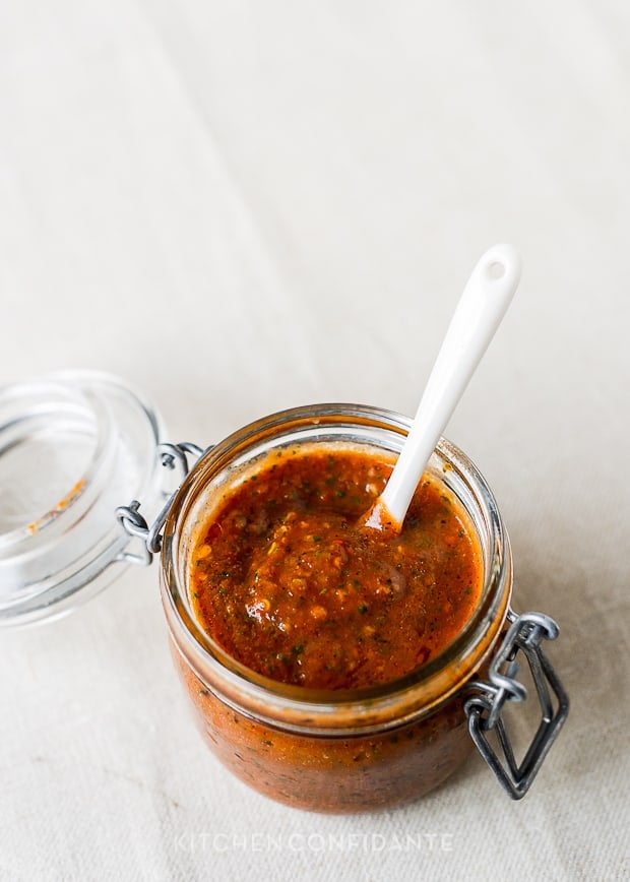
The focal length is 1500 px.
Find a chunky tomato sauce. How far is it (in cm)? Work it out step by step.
Position in the image: (331, 571)
Edges: (191, 559), (480, 585)
Size in pixels = sqrt((480 - 191)^2 + (585 - 559)^2) = 290 px
Actual size: about 7.5 cm
Depth = focal length * actual size / size in pixels = 1500 * 7.5 / 290 = 38.8 cm
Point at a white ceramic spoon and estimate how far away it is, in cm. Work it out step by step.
Position in the image: (449, 377)
Edges: (380, 527), (510, 245)
Size in pixels = sqrt((510 - 380)^2 + (527 - 245)^2) = 311 px
Actual size: about 7.6 cm
Depth = focal length * actual size / size in pixels = 1500 * 7.6 / 311 = 36.7 cm
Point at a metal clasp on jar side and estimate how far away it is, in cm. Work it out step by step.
Position in the image: (517, 692)
Edges: (505, 790), (529, 613)
Size in pixels = sqrt((529 - 505)^2 + (790 - 613)^2) = 179 px
Actual size: about 4.5 cm
Depth = focal length * actual size / size in pixels = 1500 * 4.5 / 179 = 37.7 cm
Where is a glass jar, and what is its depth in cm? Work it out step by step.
Position in the image: (362, 719)
Edges: (209, 451), (514, 796)
Size in pixels = sqrt((514 - 209)^2 + (796 - 451)^2) = 460 px
Actual size: about 11.7 cm
Depth = focal length * actual size / size in pixels = 1500 * 11.7 / 460 = 38.2 cm
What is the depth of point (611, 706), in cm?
43.4
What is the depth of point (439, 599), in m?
0.386
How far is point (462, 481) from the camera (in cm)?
40.1
